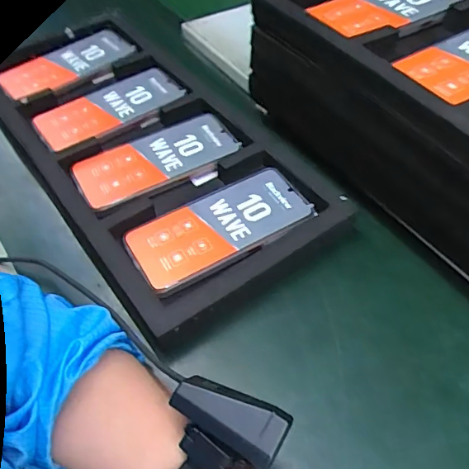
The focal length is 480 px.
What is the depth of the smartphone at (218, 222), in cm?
45.0
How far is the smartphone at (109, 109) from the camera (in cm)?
56.4
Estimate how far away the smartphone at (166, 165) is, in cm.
50.8
